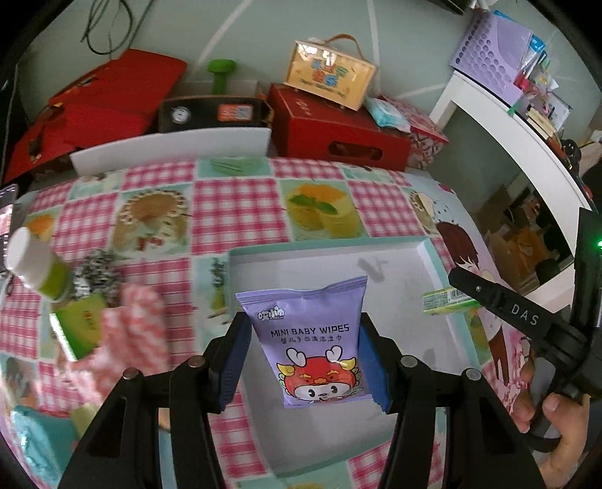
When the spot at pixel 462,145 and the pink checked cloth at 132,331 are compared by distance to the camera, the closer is the pink checked cloth at 132,331.
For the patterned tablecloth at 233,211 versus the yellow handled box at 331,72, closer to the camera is the patterned tablecloth.
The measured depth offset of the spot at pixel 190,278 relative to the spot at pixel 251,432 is 6 cm.
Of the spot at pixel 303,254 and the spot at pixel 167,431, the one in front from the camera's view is the spot at pixel 167,431.
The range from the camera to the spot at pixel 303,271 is 27 cm.
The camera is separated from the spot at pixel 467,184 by 107 cm.
